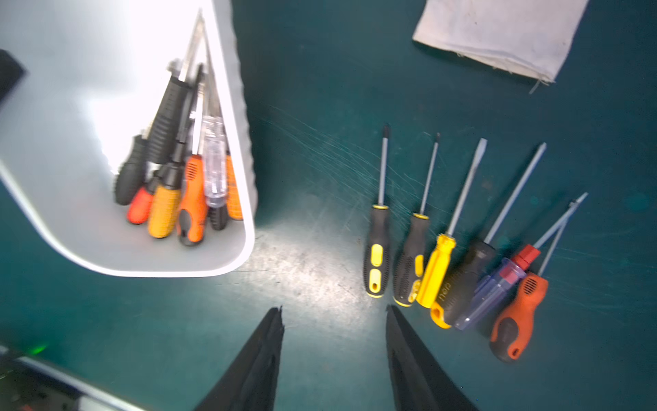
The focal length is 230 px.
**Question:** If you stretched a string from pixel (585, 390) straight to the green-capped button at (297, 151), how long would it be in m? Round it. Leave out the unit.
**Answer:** not in view

**Question:** How much distance separates the camera from the storage box at (64, 117) in m? Round it. Leave out the unit.
**Answer:** 0.22

**Question:** Are the camera and pixel (517, 298) more than 0.4 meters apart? Return a boolean.
**Answer:** false

